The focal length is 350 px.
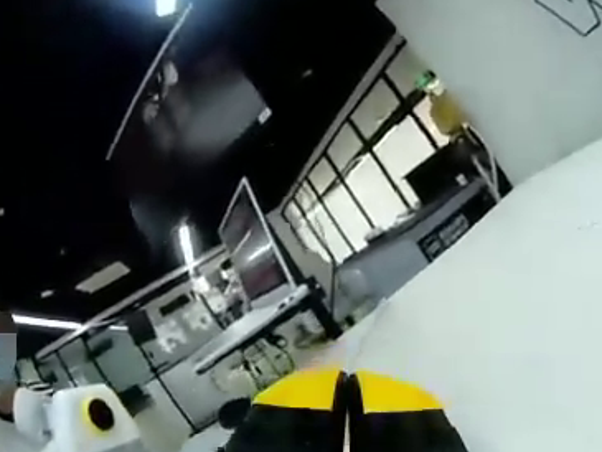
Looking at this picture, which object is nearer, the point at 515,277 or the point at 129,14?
the point at 515,277

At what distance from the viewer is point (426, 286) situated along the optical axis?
67.9cm

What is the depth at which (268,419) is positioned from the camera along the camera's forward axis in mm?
75

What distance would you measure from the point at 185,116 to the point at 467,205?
229.6cm

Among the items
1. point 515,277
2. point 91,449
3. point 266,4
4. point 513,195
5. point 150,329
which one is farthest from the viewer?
point 150,329

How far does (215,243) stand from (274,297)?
497.6cm

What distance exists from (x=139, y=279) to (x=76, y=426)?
5.780 metres

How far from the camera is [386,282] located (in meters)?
2.574

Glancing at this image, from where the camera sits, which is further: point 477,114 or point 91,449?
point 477,114

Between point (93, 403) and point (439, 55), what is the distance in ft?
10.339

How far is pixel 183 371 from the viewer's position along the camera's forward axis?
3738mm

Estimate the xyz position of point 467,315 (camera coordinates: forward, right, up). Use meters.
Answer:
(0.401, 0.211, -0.119)

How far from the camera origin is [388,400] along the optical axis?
0.086m

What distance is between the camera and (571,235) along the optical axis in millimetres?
366

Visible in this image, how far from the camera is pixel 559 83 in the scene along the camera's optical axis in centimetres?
188.1

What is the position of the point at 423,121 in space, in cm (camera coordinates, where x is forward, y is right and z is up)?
(376.8, 141.6, 122.9)

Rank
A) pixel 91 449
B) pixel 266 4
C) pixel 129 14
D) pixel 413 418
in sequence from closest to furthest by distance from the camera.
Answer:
1. pixel 413 418
2. pixel 91 449
3. pixel 129 14
4. pixel 266 4

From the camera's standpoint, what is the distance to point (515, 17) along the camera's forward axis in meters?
1.904

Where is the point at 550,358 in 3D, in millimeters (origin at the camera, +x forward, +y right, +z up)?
(204, 188, -107)

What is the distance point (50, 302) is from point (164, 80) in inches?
198.63

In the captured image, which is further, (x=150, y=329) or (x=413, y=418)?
(x=150, y=329)

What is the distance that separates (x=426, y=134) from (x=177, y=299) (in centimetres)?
436.9

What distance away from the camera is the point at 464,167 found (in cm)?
254.5
